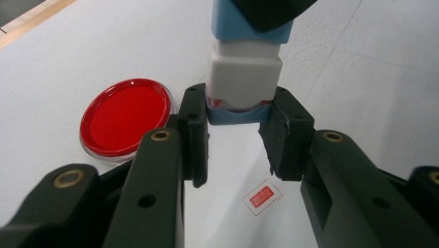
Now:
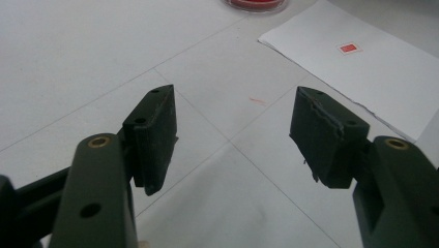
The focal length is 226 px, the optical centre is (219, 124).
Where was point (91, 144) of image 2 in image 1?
on the gripper
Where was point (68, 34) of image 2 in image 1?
out of view
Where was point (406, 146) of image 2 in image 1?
on the gripper
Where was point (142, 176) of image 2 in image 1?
on the gripper
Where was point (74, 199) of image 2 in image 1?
on the gripper
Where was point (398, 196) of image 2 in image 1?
on the gripper
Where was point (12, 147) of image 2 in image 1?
out of view
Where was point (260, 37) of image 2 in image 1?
hidden
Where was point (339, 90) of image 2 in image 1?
out of view
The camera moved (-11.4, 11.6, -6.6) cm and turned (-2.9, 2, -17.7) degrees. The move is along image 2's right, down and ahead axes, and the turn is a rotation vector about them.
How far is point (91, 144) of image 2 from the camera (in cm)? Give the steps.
Match in image 1: it moves with the camera, so can't triangulate
Depth ≈ 7.5 cm
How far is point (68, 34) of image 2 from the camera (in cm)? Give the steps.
Match in image 1: out of view, so can't triangulate
Depth ≈ 20.8 cm
